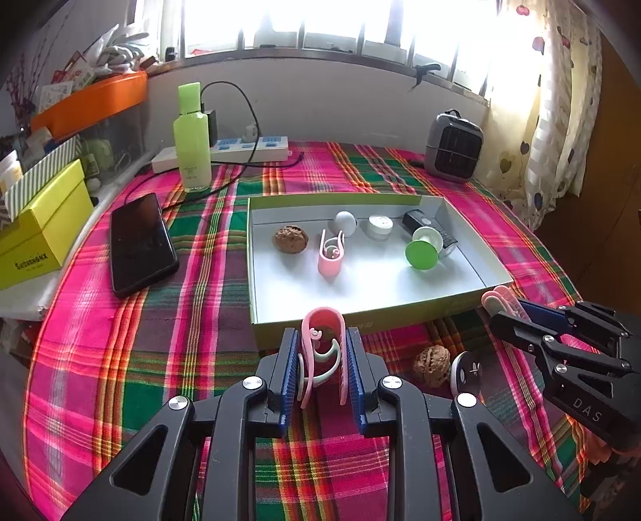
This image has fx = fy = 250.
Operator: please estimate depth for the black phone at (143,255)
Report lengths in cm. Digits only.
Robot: 19.9
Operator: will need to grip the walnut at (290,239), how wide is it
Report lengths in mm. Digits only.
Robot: 30
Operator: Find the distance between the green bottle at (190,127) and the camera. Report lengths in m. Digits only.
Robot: 0.239
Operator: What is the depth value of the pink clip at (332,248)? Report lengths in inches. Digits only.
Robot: 8.8
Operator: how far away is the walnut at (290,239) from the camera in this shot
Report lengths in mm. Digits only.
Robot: 213
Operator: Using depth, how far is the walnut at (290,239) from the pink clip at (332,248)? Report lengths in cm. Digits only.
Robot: 3.9
